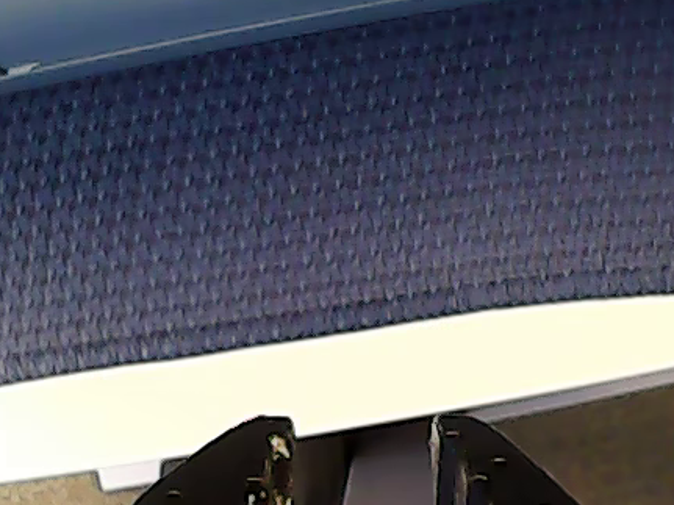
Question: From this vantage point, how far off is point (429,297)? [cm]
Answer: Around 39.0 centimeters.

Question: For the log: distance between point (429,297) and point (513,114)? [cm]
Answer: 7.6 centimeters

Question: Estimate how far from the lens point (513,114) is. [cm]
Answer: Looks like 37.8 centimeters.

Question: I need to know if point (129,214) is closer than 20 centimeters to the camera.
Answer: No.

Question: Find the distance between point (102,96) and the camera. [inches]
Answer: Estimated at 15.1 inches.

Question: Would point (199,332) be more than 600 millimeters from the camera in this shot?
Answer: No.

